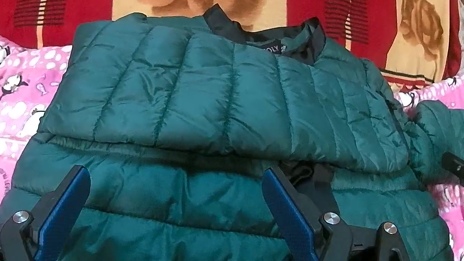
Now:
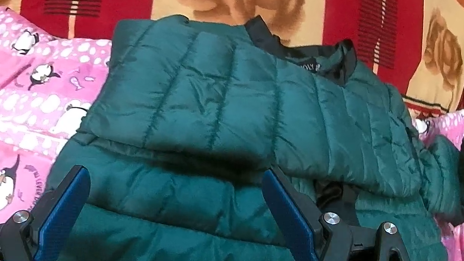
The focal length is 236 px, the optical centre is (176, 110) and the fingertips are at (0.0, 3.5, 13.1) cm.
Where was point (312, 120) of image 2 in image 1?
[270, 99]
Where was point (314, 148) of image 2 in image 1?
[273, 128]
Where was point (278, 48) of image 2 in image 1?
[239, 33]
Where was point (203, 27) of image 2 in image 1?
[160, 21]
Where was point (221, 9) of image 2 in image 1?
[179, 2]
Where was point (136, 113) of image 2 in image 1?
[86, 109]
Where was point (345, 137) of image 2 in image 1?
[310, 114]
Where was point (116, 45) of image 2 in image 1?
[75, 48]
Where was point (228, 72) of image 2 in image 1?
[180, 61]
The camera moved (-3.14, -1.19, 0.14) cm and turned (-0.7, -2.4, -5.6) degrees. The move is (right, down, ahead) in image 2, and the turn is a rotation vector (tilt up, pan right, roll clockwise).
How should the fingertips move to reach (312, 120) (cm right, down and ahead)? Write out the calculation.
Same point in image 1: (270, 99)
Lens distortion: too large to triangulate
Depth: about 18.2 cm
Right of the camera: about 12.0 cm
Down from the camera: about 0.9 cm
Offset = (right, down, depth) - fingertips = (12.0, 0.9, 18.2) - (0.0, 3.5, 13.1) = (12.0, -2.6, 5.1) cm
Is that point where the fingertips would close? no
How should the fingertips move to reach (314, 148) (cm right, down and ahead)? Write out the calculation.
Same point in image 1: (273, 128)
Lens distortion: too large to triangulate
Depth: about 16.2 cm
Right of the camera: about 10.9 cm
Down from the camera: about 3.0 cm
Offset = (right, down, depth) - fingertips = (10.9, 3.0, 16.2) - (0.0, 3.5, 13.1) = (10.9, -0.5, 3.1) cm
Is that point where the fingertips would close? no
